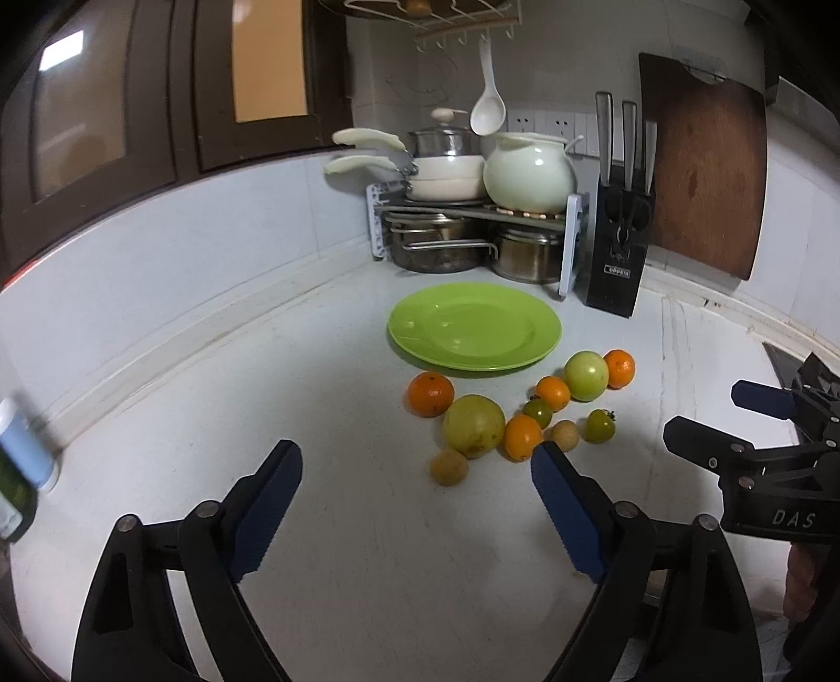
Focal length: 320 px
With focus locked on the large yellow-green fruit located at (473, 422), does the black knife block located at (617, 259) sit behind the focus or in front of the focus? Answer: behind the focus
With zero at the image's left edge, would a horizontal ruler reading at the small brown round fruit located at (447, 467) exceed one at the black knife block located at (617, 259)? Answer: no
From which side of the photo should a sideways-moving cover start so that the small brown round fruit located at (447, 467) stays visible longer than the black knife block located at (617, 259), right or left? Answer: right
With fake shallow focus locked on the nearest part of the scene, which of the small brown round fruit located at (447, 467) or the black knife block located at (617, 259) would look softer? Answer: the black knife block
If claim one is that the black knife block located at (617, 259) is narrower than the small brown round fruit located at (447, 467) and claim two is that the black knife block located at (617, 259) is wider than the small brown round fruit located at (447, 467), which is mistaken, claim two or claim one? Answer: claim one
